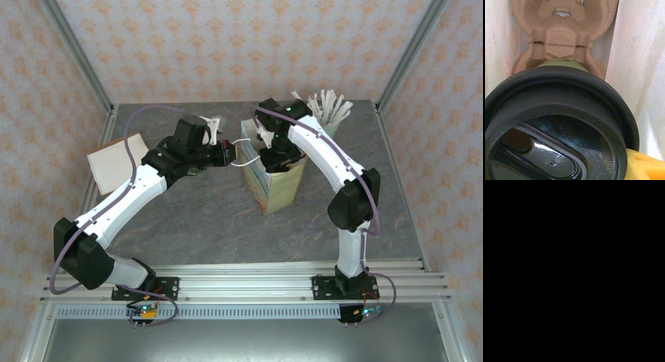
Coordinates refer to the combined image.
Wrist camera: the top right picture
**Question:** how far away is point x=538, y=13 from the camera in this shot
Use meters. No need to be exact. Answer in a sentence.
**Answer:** Measured from the camera, point x=538, y=13 is 0.19 m away.

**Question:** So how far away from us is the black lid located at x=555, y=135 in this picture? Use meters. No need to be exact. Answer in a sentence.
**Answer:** The black lid located at x=555, y=135 has a depth from the camera of 0.08 m.

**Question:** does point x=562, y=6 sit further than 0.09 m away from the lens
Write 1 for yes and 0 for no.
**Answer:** 1

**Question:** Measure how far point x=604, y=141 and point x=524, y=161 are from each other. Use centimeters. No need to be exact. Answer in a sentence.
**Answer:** Measured in 3D, the distance from point x=604, y=141 to point x=524, y=161 is 4 cm.

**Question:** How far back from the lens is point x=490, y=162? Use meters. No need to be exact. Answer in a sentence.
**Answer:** The camera sees point x=490, y=162 at a depth of 0.08 m.

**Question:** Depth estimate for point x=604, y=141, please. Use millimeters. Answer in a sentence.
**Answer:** The range from the camera to point x=604, y=141 is 80 mm.

